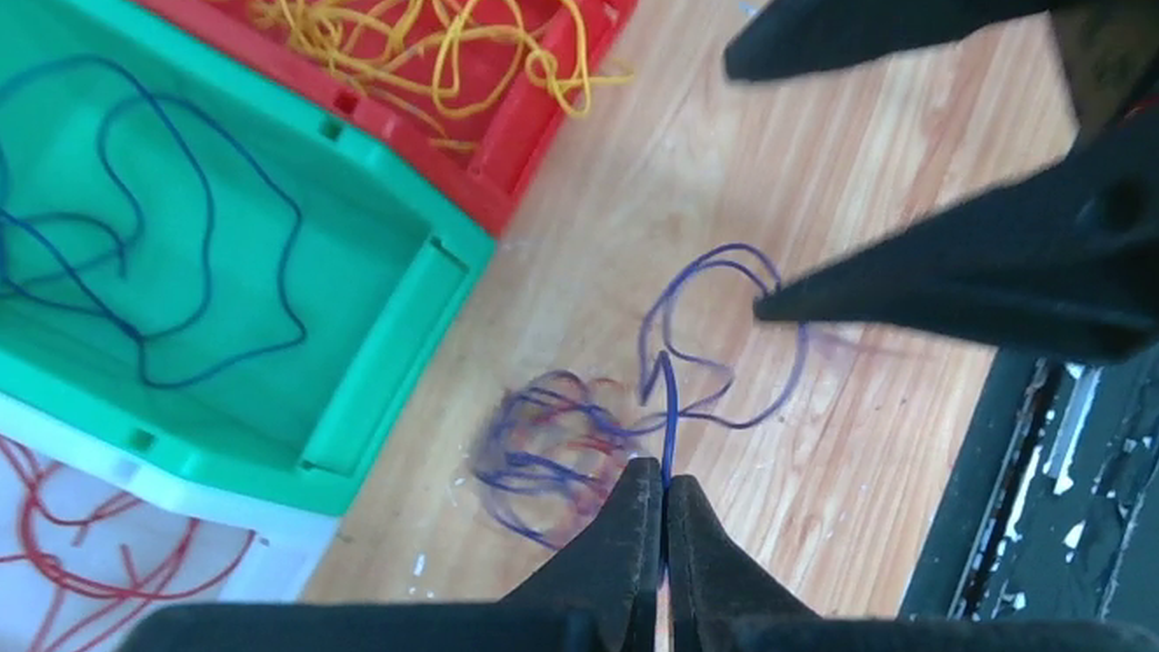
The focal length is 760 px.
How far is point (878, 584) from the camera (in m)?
0.356
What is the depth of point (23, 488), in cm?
28.6
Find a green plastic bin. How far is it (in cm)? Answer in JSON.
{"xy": [275, 423], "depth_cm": 30.2}
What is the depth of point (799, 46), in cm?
17.5
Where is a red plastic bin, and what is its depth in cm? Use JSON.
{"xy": [482, 177], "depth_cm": 27.8}
